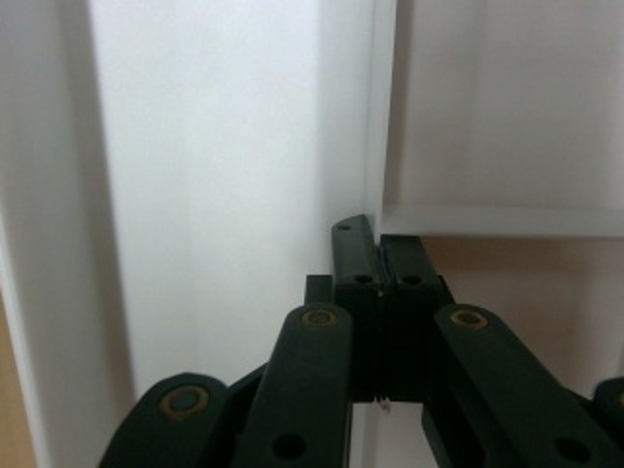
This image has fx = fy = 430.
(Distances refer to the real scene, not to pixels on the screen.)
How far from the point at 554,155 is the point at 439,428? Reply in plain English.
~4.8 inches

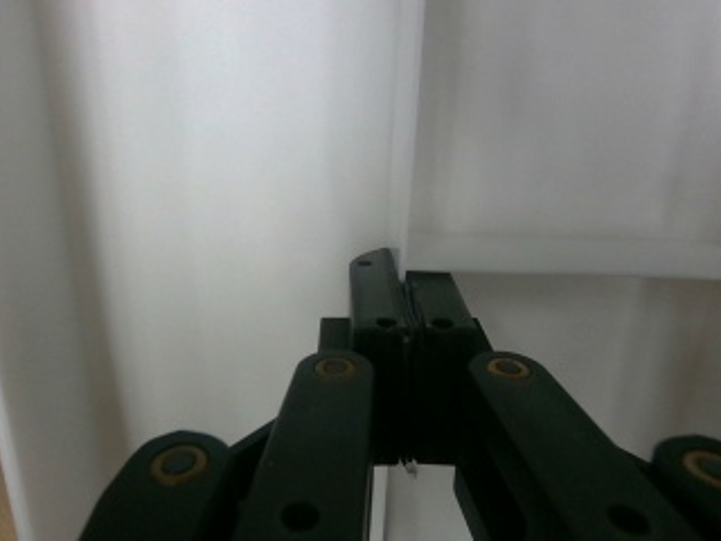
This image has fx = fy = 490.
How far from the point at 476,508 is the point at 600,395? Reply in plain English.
~5.1 inches

